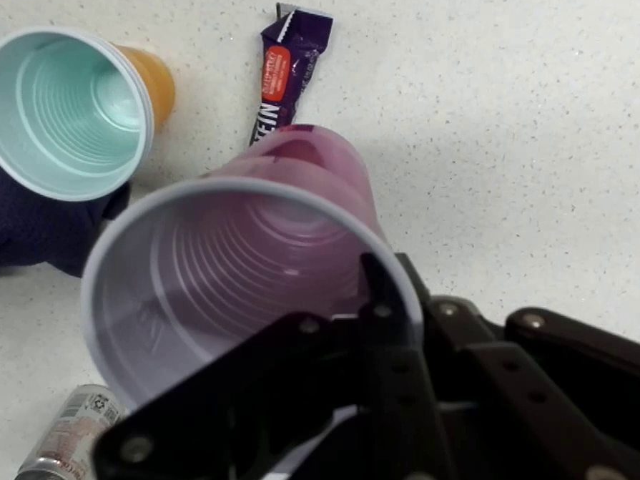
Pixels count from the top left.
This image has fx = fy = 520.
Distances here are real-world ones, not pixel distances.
> Measure the straight-line distance from the spot at (29, 305) to the spot at (473, 354). Answer in a sentence.
A string stretched from the spot at (29, 305) to the spot at (473, 354) would measure 0.462 meters.
> Estimate how far the spot at (460, 38) lies from the spot at (402, 409) in the physical scene. Answer in a sentence.
The 3D distance between the spot at (402, 409) and the spot at (460, 38) comes to 0.350 meters.
> Compute the depth of the spot at (460, 38) in camera coordinates. Answer in a sentence.
From the lens, the spot at (460, 38) is about 0.381 meters away.
> Estimate depth: the spot at (29, 305). Answer in a sentence.
The camera sees the spot at (29, 305) at a depth of 0.461 meters.
> If you stretched a string from the spot at (249, 102) straight to the spot at (515, 213), how long would it be? Answer in a sentence.
Between the spot at (249, 102) and the spot at (515, 213), the distance is 0.228 meters.
> Which lies at a shorter distance from the camera: the spot at (473, 354) or the spot at (249, 102)? Answer in a sentence.
Between the spot at (473, 354) and the spot at (249, 102), the one more in the foreground is the spot at (473, 354).
